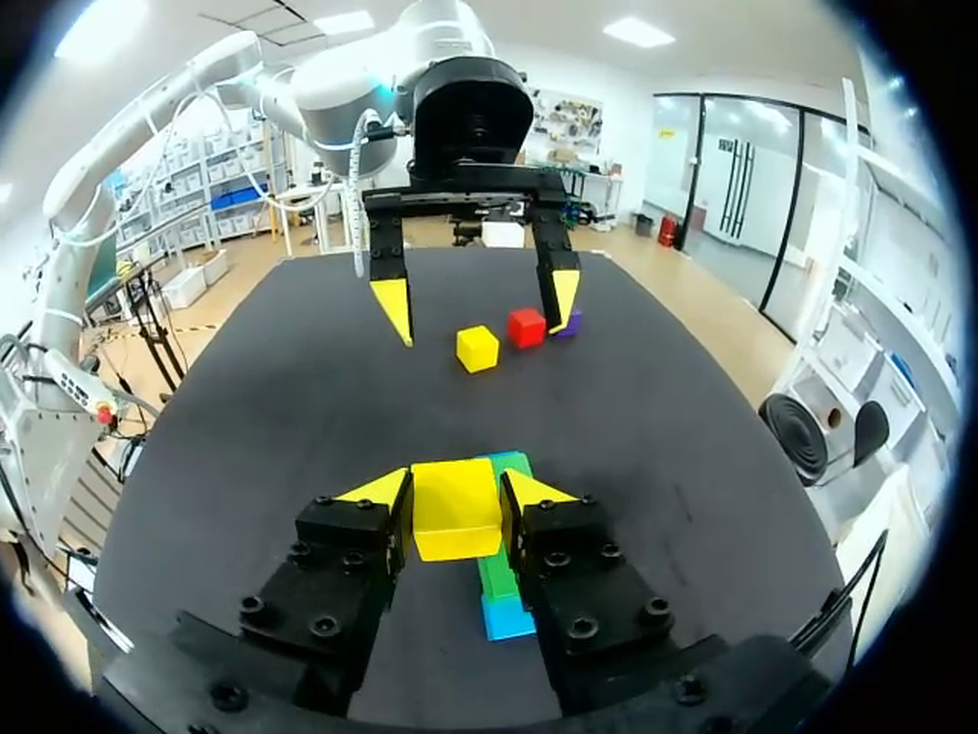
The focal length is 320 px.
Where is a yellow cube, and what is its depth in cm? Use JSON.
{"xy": [477, 347], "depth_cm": 30.3}
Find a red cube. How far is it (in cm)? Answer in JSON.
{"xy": [527, 328], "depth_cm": 33.7}
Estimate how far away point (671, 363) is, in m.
0.335
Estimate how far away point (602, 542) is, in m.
0.065
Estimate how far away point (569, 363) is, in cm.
33.1
